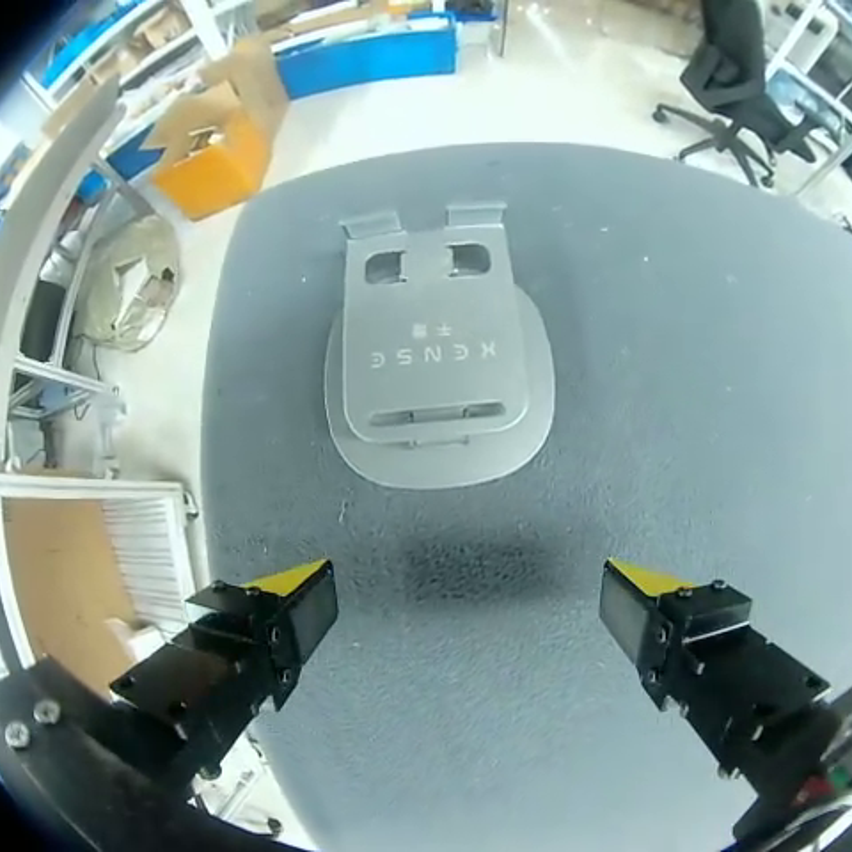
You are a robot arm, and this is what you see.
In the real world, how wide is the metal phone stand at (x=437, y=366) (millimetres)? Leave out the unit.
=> 88
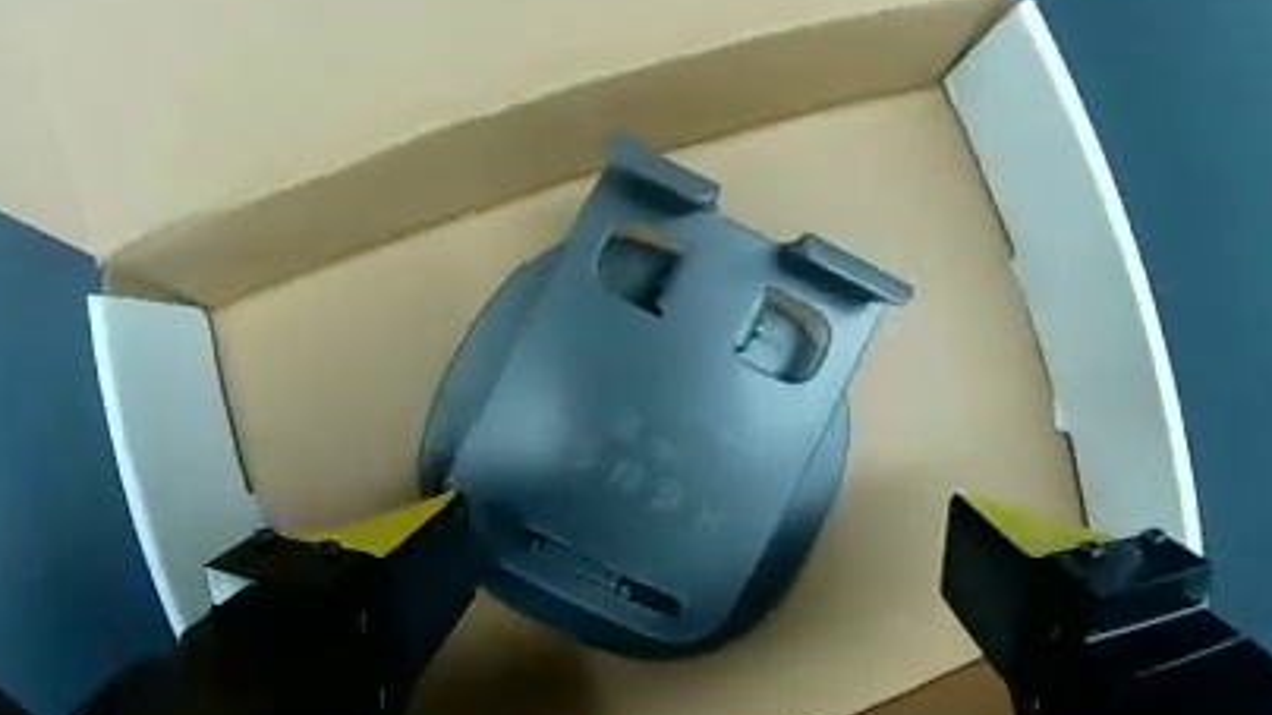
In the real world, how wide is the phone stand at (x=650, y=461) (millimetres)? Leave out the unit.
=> 88
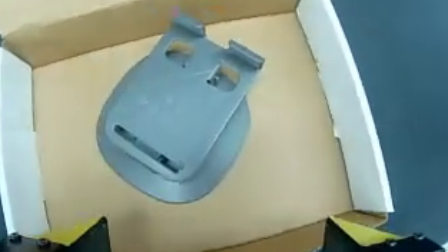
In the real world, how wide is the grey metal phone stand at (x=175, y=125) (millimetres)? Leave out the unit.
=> 85
